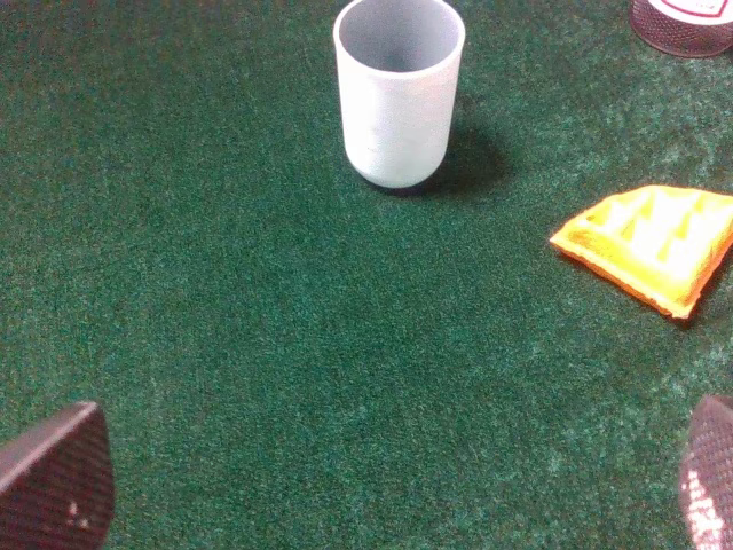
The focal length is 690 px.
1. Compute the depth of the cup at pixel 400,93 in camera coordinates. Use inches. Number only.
15.0
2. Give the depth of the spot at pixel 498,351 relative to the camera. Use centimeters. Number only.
40.1
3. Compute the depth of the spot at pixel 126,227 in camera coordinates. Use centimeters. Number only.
44.9
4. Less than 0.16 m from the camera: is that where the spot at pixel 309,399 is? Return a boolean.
False
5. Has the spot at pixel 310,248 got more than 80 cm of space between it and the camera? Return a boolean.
False
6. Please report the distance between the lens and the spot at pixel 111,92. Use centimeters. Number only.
51.4
